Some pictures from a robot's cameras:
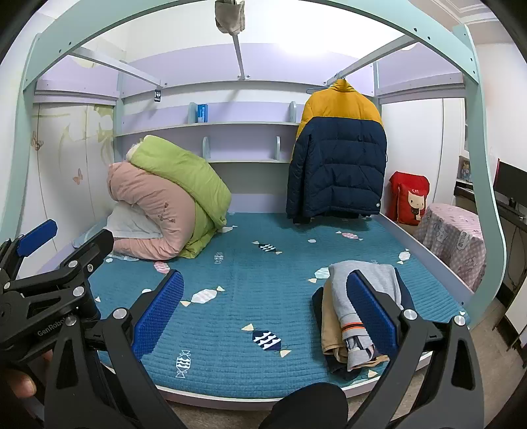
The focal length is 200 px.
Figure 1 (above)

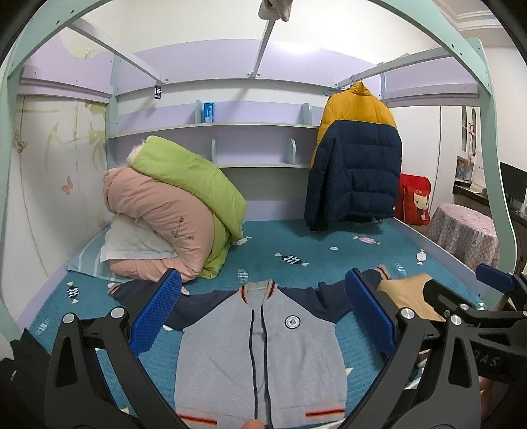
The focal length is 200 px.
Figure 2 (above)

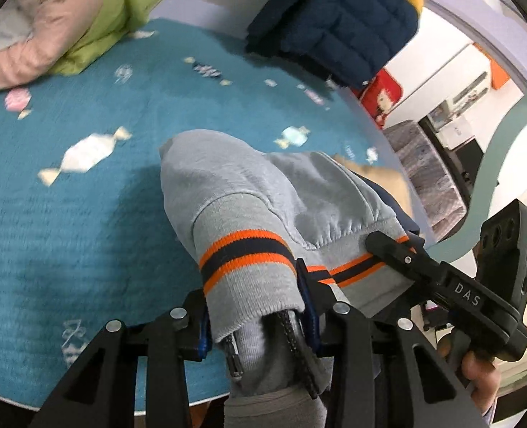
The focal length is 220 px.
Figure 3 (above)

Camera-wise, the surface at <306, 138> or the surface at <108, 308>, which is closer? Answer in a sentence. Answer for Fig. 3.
The surface at <108, 308> is nearer.
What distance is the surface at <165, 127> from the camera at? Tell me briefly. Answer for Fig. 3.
Estimated at 13.6 inches.
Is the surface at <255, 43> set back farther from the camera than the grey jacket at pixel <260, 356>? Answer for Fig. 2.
Yes
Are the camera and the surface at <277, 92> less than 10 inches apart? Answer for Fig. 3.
No
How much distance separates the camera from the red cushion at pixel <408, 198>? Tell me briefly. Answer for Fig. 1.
48.6 inches or so.
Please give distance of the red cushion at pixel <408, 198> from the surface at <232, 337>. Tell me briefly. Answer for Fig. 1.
Roughly 58.7 inches in a straight line.
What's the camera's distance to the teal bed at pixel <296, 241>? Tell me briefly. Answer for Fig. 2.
Roughly 42.7 inches from the viewpoint.
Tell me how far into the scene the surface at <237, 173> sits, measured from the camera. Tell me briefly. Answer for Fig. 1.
Close to 52.5 inches.
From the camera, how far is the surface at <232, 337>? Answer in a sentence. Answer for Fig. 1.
The surface at <232, 337> sits about 20.3 inches away.
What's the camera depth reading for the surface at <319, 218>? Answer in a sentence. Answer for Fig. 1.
I'd say 52.2 inches.
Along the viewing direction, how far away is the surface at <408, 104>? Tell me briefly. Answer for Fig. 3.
52.8 inches from the camera.
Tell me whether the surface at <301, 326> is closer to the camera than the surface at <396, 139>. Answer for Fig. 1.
Yes
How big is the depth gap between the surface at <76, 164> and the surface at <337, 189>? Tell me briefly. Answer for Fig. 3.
Around 1.6 inches deeper.
